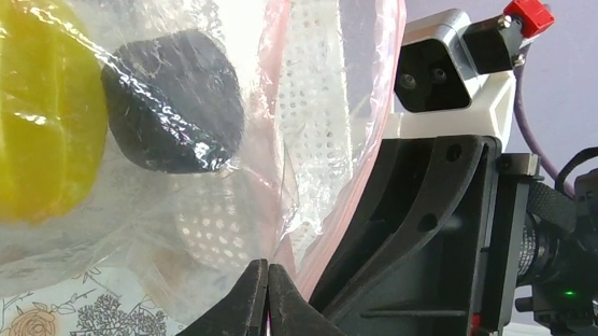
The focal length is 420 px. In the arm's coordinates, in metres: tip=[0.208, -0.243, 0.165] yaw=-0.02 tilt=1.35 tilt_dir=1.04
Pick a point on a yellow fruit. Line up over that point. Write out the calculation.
Yellow fruit: at (19, 128)
Going straight down, the gripper lands at: (3, 272)
Gap right in the image: about -0.050 m (measured in the arm's xy plane; from this camera angle, the point appears right of the landing spot)
Gap up in the image: about 0.046 m
Image right, in the arm's axes = (cos(yaw), sin(yaw)) = (cos(-0.02), sin(-0.02)) = (1.000, -0.020)
Image up, in the arm's axes = (-sin(yaw), cos(yaw)) = (0.020, 1.000)
Move = gap right * image right + gap up * image up = -0.050 * (1.000, -0.020) + 0.046 * (0.020, 1.000) = (-0.049, 0.047) m
Goal = tip + move = (0.208, -0.243) + (-0.049, 0.047) = (0.159, -0.196) m
Length of the move = sqrt((-0.049)^2 + 0.047^2) = 0.068 m
Lined up to begin with (within 0.02 m)? 0.068 >= 0.02, so no
